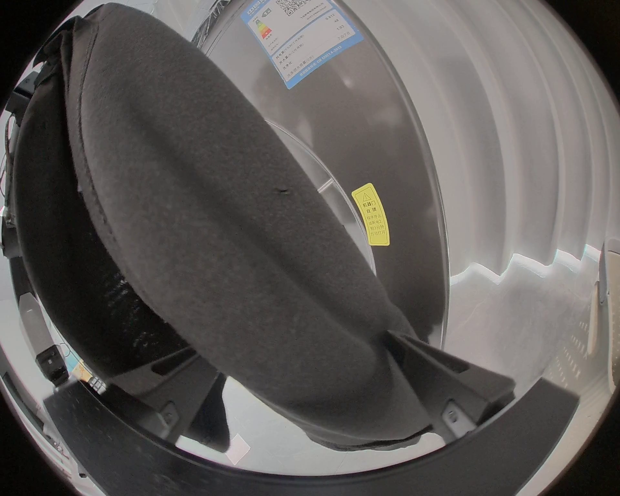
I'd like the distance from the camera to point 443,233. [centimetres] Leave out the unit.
10.6

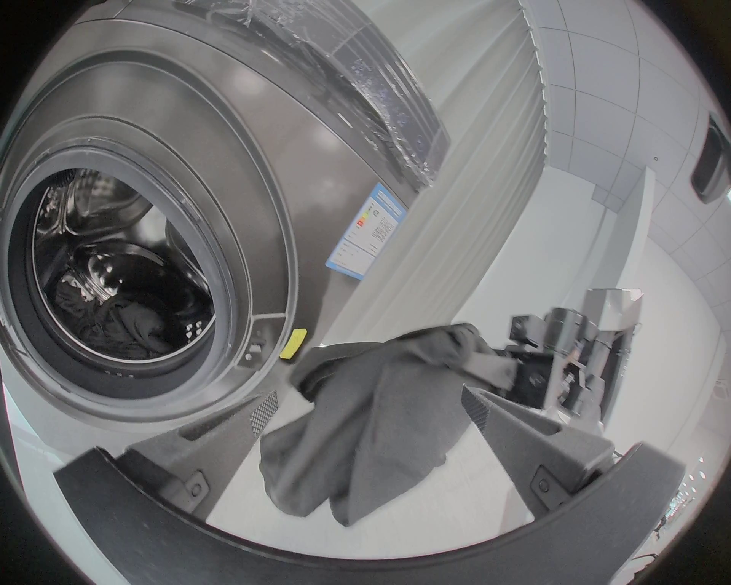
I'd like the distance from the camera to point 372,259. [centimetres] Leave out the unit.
25.8

